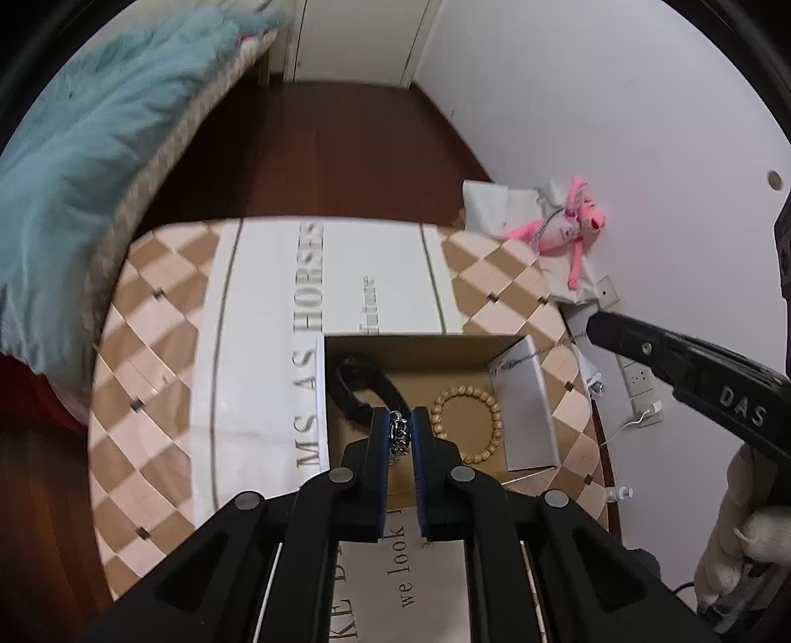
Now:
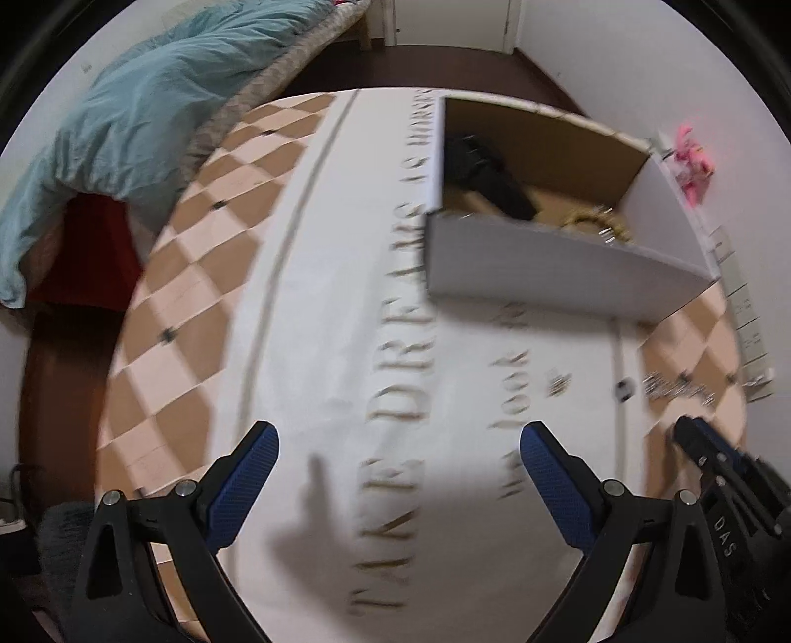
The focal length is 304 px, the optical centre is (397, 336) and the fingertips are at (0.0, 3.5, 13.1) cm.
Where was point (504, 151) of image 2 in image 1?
[379, 357]
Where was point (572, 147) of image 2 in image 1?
[445, 347]
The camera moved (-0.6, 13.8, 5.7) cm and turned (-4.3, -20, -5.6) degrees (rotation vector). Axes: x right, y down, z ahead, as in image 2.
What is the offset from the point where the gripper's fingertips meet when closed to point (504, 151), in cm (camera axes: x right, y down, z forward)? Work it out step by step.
In image 1: (379, 357)
Lens distortion: too large to triangulate
Depth ≈ 18.4 cm
Right of the camera ≈ 7.9 cm
Down from the camera ≈ -13.6 cm
From the fingertips = (right, down, depth) − fingertips = (7.9, -13.6, 18.4) − (0.0, 3.5, 13.1) = (7.9, -17.1, 5.3) cm
Between the fingers? no
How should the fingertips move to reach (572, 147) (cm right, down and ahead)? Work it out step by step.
In image 1: (445, 347)
Lens distortion: too large to triangulate
Depth ≈ 16.4 cm
Right of the camera ≈ 12.9 cm
Down from the camera ≈ -14.0 cm
From the fingertips = (right, down, depth) − fingertips = (12.9, -14.0, 16.4) − (0.0, 3.5, 13.1) = (12.9, -17.5, 3.3) cm
Between the fingers? no
